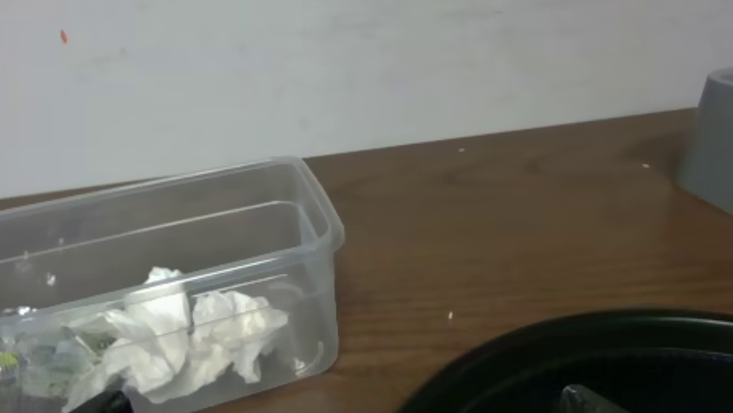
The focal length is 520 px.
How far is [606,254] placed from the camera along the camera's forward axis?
408 millimetres

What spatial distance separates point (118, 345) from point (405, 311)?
0.611ft

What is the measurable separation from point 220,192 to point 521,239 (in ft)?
0.80

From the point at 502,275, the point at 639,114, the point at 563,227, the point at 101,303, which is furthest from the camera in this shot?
the point at 639,114

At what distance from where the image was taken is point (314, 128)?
583 mm

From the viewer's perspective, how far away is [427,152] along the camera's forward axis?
1.943 ft

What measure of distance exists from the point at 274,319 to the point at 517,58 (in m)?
0.43

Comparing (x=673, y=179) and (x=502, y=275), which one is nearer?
(x=502, y=275)

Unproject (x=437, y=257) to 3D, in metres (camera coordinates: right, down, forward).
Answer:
(0.056, 0.041, 0.419)

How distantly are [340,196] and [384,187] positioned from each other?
47 mm

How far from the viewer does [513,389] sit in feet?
0.97

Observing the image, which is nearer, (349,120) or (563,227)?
(563,227)

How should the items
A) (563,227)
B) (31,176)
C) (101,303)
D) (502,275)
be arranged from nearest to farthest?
(101,303) → (502,275) → (563,227) → (31,176)

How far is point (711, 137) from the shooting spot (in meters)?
0.45

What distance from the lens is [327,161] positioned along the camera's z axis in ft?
1.93

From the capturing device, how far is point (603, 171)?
20.78 inches

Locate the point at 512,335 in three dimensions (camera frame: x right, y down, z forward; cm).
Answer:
(9.1, 8.1, 32.6)

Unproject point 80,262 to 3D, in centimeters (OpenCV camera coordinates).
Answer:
(-19.9, 3.9, 35.0)

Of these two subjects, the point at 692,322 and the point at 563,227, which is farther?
the point at 563,227

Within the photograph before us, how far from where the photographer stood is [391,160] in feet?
1.91

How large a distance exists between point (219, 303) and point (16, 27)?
394 mm

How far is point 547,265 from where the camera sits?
15.75 inches

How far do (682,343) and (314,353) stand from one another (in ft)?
0.73
